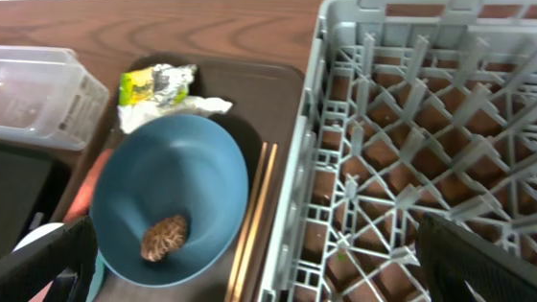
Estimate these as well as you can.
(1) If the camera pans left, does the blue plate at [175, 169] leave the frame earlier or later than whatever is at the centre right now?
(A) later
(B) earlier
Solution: A
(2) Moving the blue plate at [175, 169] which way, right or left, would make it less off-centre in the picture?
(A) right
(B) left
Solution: A
